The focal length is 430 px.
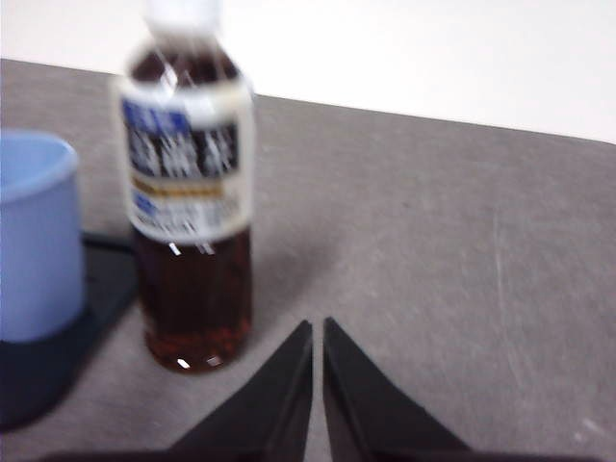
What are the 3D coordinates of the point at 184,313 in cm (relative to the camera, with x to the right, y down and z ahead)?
(-7.0, 4.5, 23.3)

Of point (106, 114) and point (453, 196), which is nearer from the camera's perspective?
point (453, 196)

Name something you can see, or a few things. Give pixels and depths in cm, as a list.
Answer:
- blue cup (34,236): 22.2 cm
- dark bottle (190,192): 19.2 cm

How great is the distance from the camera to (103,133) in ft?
1.698

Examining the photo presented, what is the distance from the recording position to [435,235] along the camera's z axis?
1.377 feet

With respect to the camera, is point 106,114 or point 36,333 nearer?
point 36,333

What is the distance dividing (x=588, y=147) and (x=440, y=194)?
1.138 ft

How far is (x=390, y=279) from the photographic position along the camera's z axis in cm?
35.7

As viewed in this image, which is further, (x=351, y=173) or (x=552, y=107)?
(x=552, y=107)

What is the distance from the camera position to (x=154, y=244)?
210 millimetres

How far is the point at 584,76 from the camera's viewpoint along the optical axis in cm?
62.8

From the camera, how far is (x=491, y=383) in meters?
0.282

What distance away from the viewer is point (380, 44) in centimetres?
64.0

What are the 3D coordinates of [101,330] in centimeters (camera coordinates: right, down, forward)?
(-13.4, 6.3, 27.2)

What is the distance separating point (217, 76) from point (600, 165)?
24.68 inches

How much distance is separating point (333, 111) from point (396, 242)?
0.344m

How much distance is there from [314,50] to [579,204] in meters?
0.420

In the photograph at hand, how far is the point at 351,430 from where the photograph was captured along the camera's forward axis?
7.8cm
